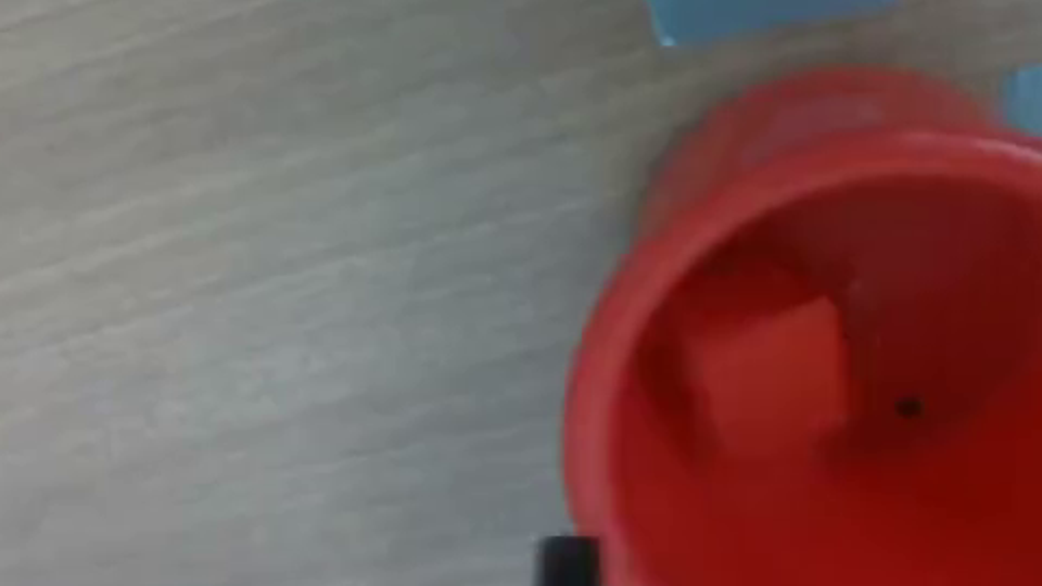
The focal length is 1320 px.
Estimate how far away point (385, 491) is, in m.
0.272
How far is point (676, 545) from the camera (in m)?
0.210
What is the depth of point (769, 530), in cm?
23.4
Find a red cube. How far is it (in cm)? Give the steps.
Location: (769, 374)
Edge pixels: (699, 403), (846, 365)
Span in pixels = √((846 - 699)² + (403 - 365)²) = 152 px
Real span ≈ 2.6 cm
Distance from the camera = focal length × real span / span in pixels = 1320 × 2.6 / 152 = 22.6 cm
